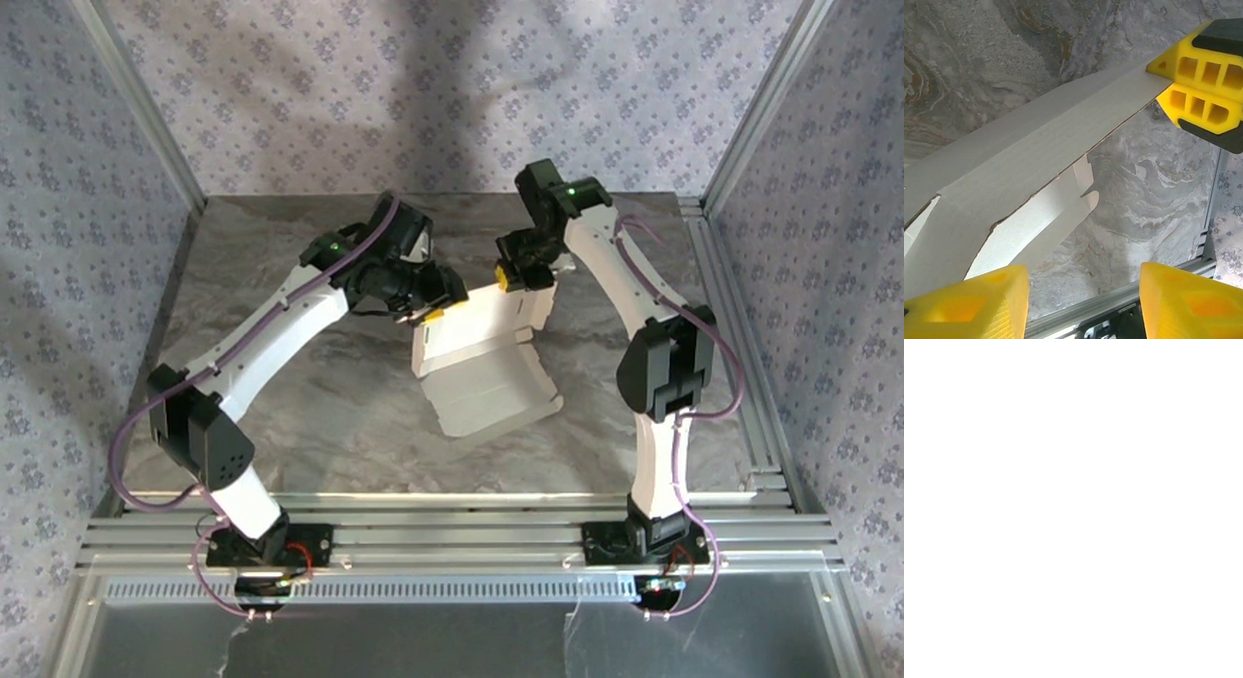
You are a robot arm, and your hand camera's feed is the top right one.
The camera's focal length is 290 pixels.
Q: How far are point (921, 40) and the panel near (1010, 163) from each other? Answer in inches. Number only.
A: 8.2
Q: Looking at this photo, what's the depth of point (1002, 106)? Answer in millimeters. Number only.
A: 297
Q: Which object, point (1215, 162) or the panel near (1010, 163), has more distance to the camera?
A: point (1215, 162)
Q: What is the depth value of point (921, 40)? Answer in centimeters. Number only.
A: 24.4
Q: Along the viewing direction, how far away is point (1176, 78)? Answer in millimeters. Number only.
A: 149
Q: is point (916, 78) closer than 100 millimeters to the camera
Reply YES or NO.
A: NO
